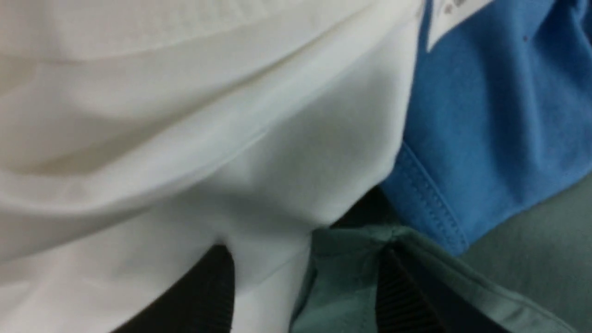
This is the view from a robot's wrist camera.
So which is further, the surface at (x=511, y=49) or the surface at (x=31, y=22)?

the surface at (x=511, y=49)

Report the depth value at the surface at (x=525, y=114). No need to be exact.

10 centimetres

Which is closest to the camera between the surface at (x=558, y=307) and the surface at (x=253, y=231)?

the surface at (x=253, y=231)

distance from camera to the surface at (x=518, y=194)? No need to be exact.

11 centimetres

